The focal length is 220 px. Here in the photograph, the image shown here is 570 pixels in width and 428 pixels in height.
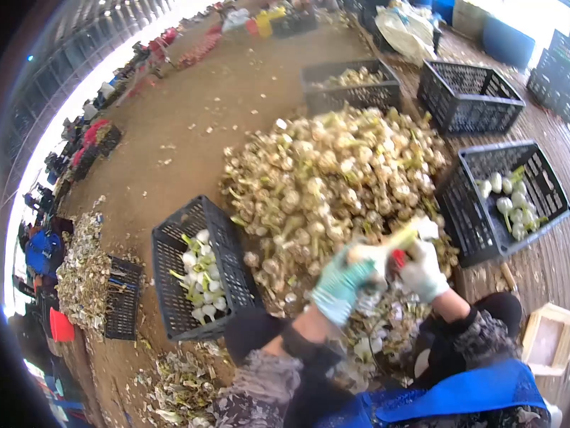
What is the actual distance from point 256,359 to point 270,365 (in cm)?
2.5

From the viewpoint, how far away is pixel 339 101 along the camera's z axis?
2.847ft

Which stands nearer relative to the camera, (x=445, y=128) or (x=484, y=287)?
(x=484, y=287)

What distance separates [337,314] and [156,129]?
1.95 meters

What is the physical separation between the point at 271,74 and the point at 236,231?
1150 mm

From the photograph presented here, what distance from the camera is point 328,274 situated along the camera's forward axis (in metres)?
0.31

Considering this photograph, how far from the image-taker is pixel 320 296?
286mm

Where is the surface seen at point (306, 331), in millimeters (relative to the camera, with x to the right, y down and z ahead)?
(24, 165, 278)

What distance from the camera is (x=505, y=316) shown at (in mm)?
209

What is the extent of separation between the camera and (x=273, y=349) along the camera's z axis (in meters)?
0.28

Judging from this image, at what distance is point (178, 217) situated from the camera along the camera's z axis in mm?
760

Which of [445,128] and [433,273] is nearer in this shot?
[433,273]

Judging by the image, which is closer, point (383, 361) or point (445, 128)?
point (383, 361)

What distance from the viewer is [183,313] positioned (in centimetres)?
66.5

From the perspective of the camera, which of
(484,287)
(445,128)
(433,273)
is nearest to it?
(433,273)

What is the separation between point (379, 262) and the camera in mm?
301

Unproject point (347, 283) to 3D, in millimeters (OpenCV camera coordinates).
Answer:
(79, 91, 268)

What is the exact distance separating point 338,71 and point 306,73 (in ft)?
0.60

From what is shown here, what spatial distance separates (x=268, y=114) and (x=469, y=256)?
1.20m

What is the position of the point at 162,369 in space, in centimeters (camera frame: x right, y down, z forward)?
(-59.6, 67.3, 68.5)

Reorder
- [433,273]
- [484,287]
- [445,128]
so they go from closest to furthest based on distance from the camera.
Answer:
[433,273], [484,287], [445,128]

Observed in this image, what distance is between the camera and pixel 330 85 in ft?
2.98

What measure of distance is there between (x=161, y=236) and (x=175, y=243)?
0.238ft
